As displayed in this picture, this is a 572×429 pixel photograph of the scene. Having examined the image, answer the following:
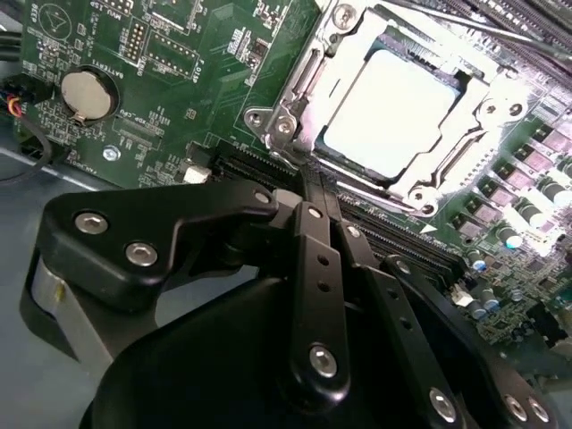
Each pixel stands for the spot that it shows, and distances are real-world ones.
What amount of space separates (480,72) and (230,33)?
99 mm

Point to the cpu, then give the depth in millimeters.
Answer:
[392, 112], 141 millimeters

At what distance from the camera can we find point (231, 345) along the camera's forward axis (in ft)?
0.222

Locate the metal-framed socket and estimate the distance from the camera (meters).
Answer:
[295,108], 0.146 meters

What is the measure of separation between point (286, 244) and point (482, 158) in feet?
0.349

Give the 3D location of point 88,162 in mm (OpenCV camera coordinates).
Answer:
(-93, -24, 167)

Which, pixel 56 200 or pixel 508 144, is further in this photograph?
pixel 508 144

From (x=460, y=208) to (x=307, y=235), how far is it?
0.108 metres

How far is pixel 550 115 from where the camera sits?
0.147 metres

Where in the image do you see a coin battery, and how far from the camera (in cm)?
(88,95), 14.4 cm

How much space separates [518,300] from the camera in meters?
0.205

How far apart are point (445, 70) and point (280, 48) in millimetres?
65

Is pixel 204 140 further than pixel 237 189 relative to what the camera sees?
Yes

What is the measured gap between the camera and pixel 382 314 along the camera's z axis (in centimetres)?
8.4

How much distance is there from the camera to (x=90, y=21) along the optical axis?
13.5 centimetres

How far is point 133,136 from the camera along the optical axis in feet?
0.524

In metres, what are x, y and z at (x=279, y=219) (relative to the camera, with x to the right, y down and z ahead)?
(-0.002, 0.002, 0.115)

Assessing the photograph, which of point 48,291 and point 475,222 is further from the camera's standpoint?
point 475,222

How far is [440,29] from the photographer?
130 millimetres

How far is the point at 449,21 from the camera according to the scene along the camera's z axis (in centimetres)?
12.9
